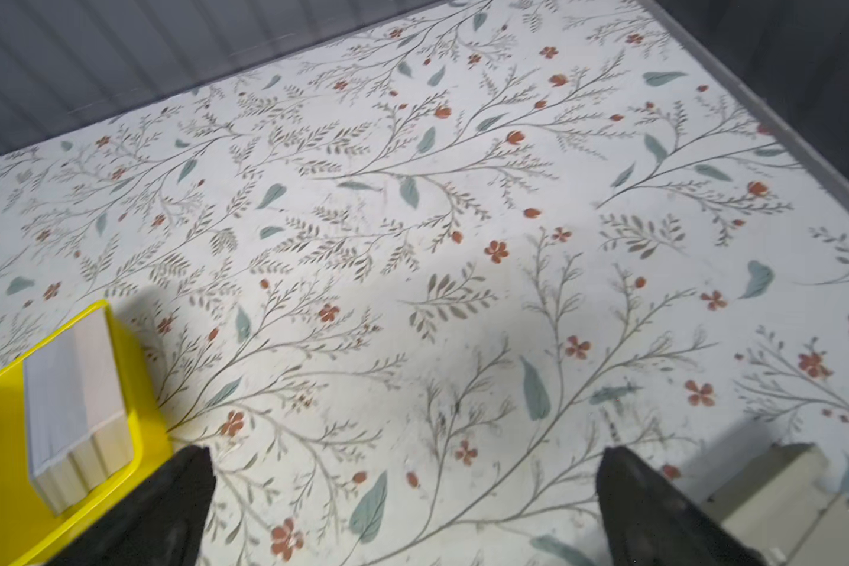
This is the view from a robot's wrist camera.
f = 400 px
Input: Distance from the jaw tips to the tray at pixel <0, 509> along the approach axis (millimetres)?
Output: Still 79 millimetres.
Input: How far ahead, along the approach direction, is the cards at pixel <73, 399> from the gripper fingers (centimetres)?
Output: The cards at pixel <73, 399>: 11.1 centimetres.
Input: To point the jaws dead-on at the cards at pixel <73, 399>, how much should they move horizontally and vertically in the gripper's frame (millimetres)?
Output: Go 204 millimetres left and 98 millimetres down.
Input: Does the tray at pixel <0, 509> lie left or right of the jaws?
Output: Left, judging by the image.
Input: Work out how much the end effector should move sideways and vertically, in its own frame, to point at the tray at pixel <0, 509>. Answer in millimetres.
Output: It's 241 millimetres left and 147 millimetres down in the gripper's frame.
